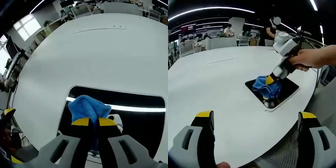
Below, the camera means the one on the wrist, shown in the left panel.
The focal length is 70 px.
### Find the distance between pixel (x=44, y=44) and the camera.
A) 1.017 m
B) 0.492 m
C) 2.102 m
B) 0.492 m

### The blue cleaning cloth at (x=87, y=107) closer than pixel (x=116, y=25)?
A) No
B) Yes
B) Yes

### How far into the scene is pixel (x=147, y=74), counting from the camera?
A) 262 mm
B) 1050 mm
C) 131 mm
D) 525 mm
C) 131 mm

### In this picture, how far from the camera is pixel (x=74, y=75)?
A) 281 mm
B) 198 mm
B) 198 mm

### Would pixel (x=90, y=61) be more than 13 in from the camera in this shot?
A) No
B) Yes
A) No

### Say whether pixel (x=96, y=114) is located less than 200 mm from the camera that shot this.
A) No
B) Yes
B) Yes

